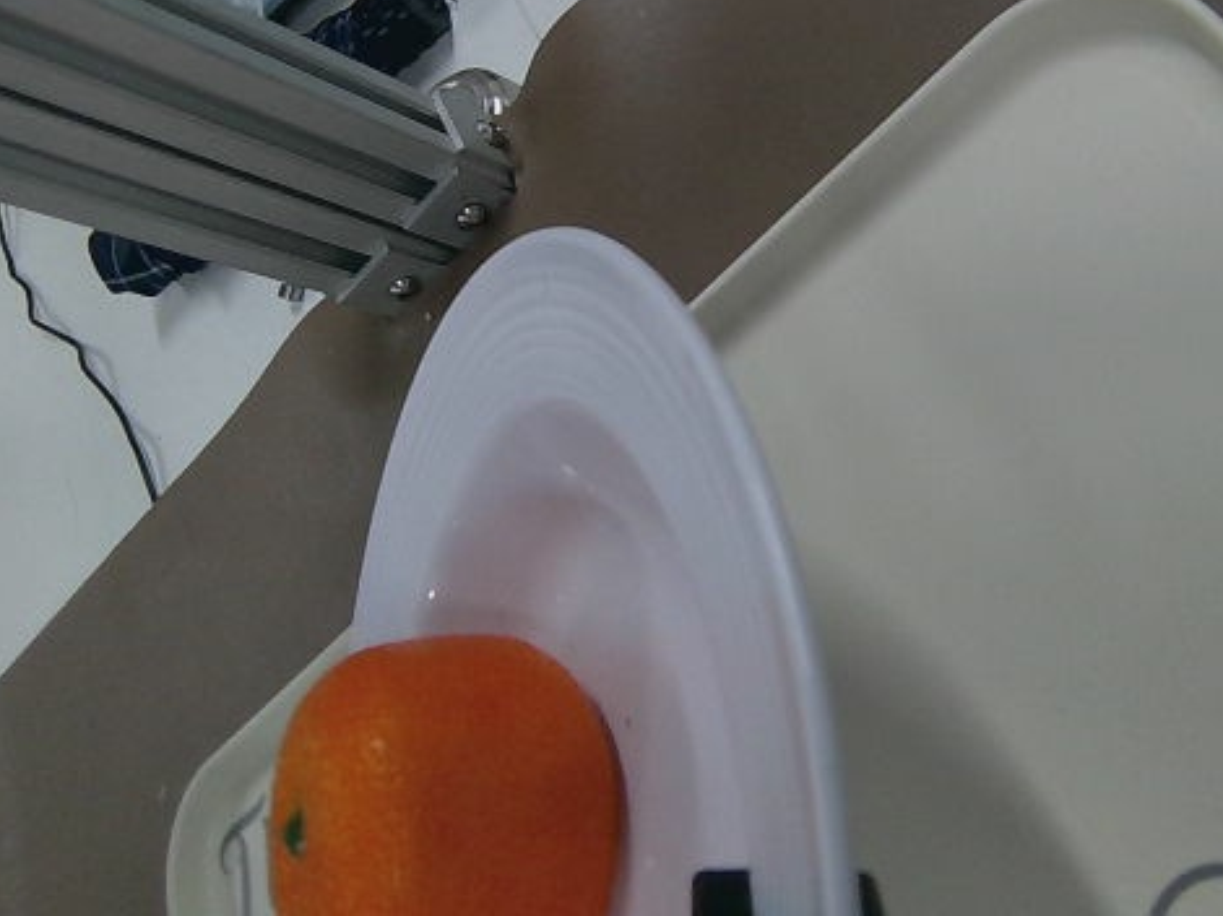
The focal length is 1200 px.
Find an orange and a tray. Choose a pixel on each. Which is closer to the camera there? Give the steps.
Orange: at (443, 779), depth ≈ 19.4 cm
Tray: at (1102, 448), depth ≈ 23.8 cm
Comparison: 19.4 < 23.8
Closer: orange
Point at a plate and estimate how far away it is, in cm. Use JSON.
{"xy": [604, 529], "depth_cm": 21.6}
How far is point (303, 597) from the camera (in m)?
0.379
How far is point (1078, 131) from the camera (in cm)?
25.7
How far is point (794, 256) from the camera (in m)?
0.288
